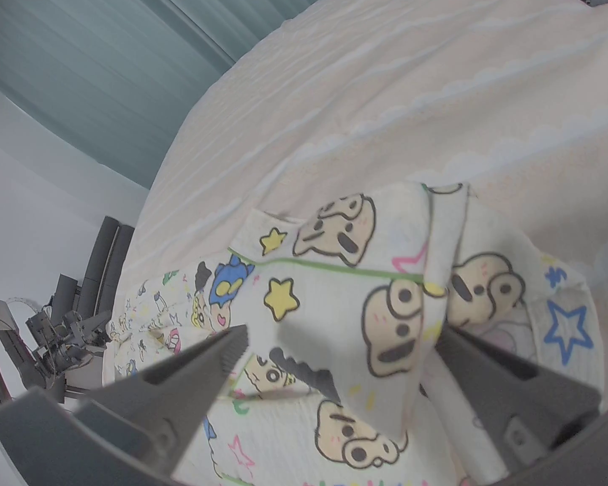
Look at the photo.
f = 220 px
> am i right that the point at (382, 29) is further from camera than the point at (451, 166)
yes
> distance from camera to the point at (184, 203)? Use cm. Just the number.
39.6
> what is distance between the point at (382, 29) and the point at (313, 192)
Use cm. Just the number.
27.0
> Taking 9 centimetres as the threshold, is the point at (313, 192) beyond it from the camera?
yes
